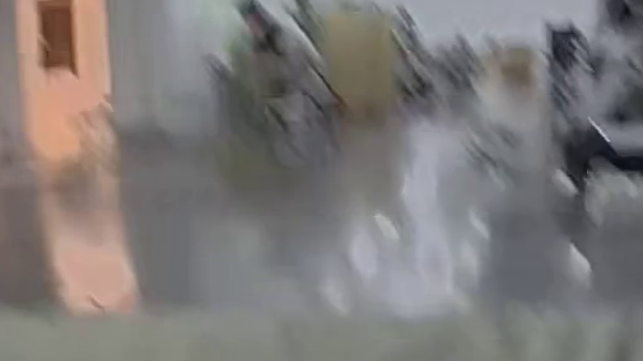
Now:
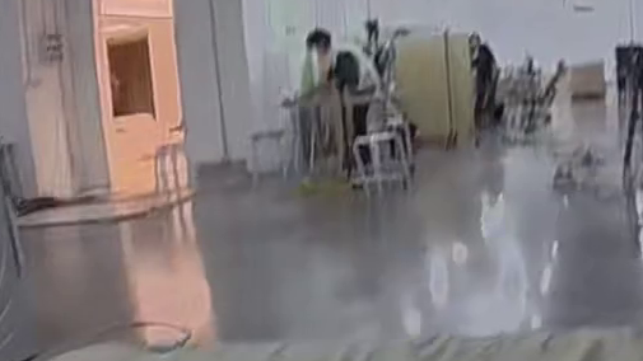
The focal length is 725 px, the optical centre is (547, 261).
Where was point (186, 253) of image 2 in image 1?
[107, 219]
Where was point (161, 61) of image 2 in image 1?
[86, 23]
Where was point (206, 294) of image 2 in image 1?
[126, 261]
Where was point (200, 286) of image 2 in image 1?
[120, 254]
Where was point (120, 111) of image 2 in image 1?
[44, 72]
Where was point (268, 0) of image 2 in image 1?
out of view
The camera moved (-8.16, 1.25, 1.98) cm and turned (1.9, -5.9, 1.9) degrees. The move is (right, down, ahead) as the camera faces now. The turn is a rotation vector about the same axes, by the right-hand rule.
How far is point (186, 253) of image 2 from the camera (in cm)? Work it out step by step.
Same point in image 1: (107, 219)
Lens distortion: too large to triangulate
Depth ≈ 420.8 cm
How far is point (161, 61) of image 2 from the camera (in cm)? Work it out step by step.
Same point in image 1: (86, 23)
Lens distortion: too large to triangulate
Depth ≈ 671.4 cm
